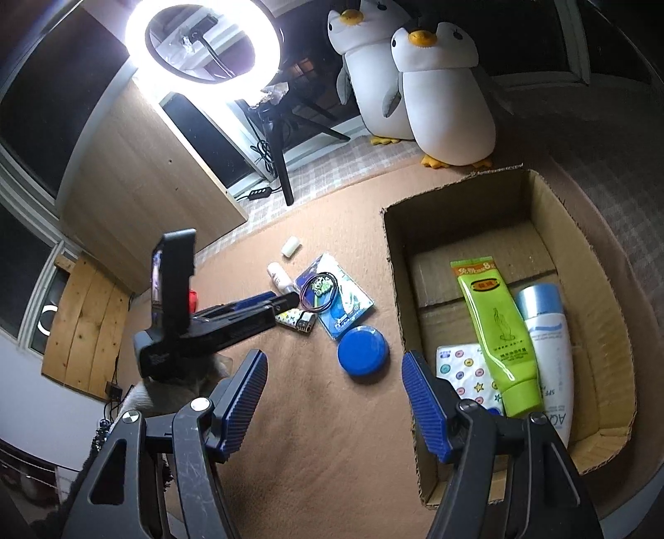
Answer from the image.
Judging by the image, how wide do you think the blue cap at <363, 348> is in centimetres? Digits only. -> 5.0
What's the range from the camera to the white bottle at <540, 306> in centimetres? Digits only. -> 15.8
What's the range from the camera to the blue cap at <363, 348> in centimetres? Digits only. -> 24.3
